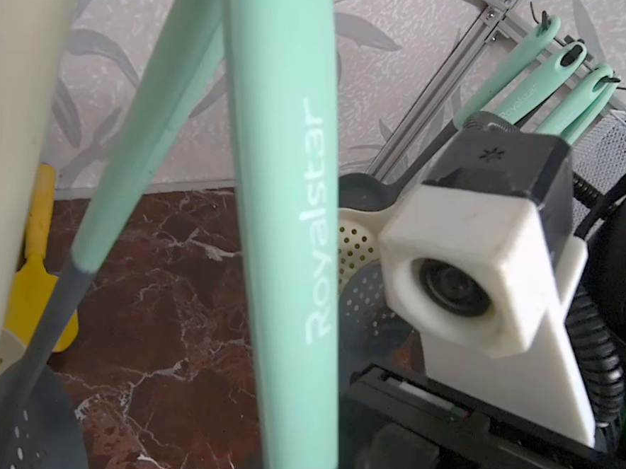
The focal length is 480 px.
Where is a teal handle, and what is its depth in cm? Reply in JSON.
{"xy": [278, 1], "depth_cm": 5.8}
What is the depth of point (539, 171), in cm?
10.6
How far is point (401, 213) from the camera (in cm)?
11.4
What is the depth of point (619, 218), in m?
0.177
